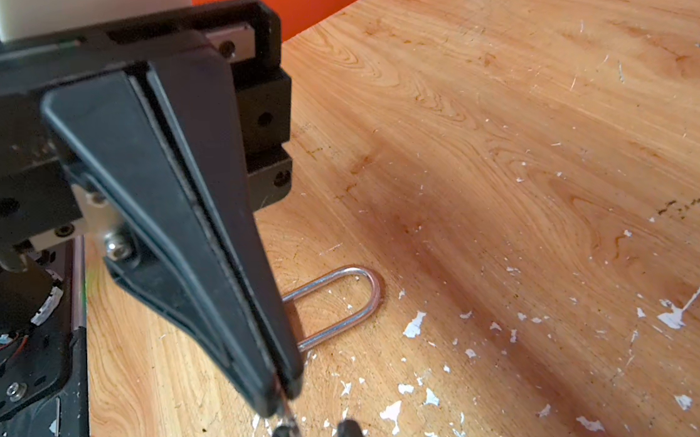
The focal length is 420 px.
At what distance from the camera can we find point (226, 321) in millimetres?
88

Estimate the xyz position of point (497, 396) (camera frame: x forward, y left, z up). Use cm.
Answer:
(24.6, -8.1, -9.2)

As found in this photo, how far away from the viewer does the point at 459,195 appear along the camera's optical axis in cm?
34.8

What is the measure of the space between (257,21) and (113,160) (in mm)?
70

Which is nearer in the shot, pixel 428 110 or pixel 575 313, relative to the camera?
pixel 575 313

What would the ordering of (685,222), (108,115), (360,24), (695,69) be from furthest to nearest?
(360,24), (695,69), (685,222), (108,115)

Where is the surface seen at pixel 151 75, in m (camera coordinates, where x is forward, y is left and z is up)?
(0.102, 0.051, 0.034)

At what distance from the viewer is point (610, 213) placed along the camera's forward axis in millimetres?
304

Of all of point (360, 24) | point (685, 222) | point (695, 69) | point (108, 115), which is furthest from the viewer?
point (360, 24)

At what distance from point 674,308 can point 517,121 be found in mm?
187

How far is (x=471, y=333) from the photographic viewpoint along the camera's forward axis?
10.74 inches

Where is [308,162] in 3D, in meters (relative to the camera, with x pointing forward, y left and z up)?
(0.425, 0.044, 0.054)

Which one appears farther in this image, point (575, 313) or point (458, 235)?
point (458, 235)

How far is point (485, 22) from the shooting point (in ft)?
1.68

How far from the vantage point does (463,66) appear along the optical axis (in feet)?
1.52

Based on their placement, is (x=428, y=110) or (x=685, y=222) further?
(x=428, y=110)

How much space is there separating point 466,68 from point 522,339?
29.7 centimetres

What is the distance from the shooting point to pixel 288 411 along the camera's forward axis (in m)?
0.09

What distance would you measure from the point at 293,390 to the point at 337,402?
0.19 m

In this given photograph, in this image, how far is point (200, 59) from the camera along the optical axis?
4.28 inches

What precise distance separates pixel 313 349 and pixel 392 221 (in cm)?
11.6

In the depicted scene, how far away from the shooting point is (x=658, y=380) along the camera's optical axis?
9.22 inches

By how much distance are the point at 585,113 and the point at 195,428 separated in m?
0.38
